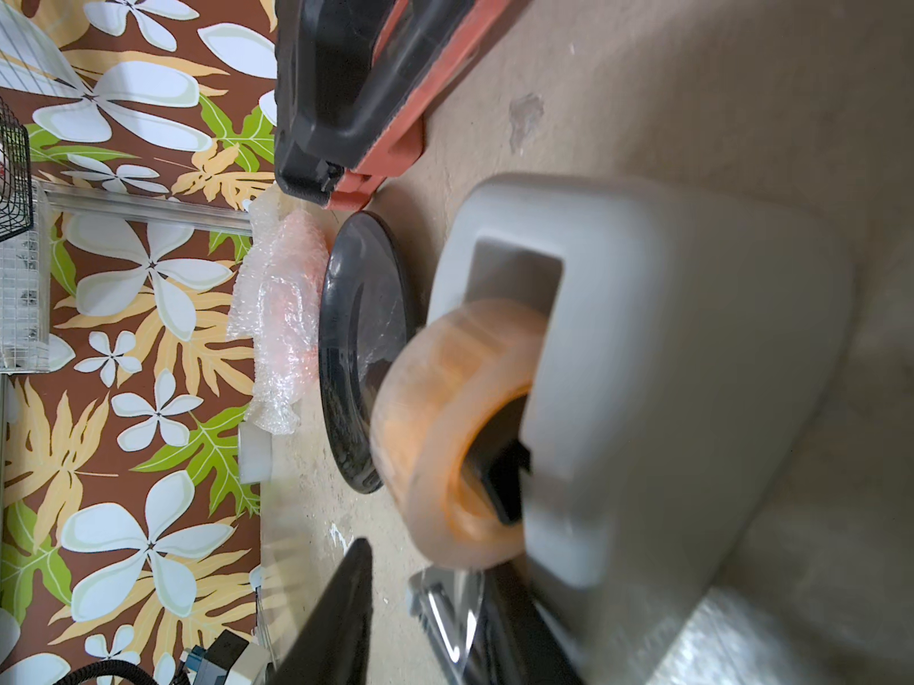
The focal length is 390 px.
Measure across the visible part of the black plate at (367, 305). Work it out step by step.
True size ≈ 14.3 cm
Edge pixels: (345, 480), (382, 223)
Size in the image = √((382 − 345)² + (480 − 223)²) = 260 px
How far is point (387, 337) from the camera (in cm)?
21.5
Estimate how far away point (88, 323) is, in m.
0.706
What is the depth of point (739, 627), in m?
0.078
